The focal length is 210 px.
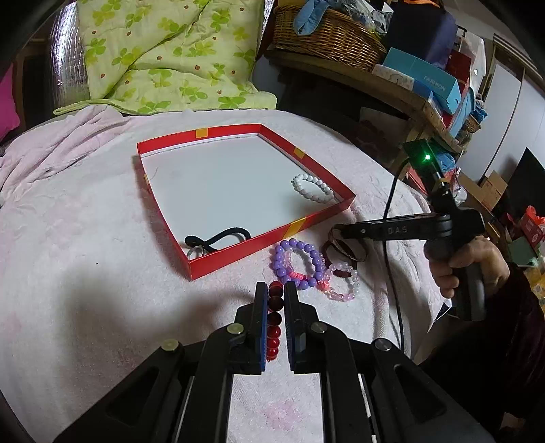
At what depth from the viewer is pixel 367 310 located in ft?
0.688

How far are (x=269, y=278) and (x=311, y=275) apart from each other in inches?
1.88

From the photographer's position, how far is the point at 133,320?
0.147 m

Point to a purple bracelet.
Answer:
[296,244]

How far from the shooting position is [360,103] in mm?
786

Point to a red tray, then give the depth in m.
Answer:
(238, 252), 0.203 m

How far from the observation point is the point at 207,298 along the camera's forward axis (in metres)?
0.182

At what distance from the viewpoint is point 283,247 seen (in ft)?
0.765

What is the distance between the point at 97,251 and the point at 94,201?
0.096 metres

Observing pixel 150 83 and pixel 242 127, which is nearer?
pixel 242 127

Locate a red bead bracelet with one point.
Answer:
(274, 320)

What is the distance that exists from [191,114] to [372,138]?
734 mm

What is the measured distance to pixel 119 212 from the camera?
8.62 inches

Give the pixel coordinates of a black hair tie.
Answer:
(225, 235)

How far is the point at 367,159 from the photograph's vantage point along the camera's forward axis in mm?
544

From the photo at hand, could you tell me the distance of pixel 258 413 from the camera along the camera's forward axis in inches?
4.88

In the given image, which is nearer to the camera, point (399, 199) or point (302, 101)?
point (399, 199)

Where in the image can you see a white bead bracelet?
(308, 176)

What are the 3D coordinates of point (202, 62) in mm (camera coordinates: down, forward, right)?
(-649, 558, -264)

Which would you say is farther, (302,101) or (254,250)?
(302,101)

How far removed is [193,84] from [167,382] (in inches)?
32.98

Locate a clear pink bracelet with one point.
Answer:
[354, 278]

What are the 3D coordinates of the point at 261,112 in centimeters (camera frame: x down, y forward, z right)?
(-40.6, 61.4, -3.8)
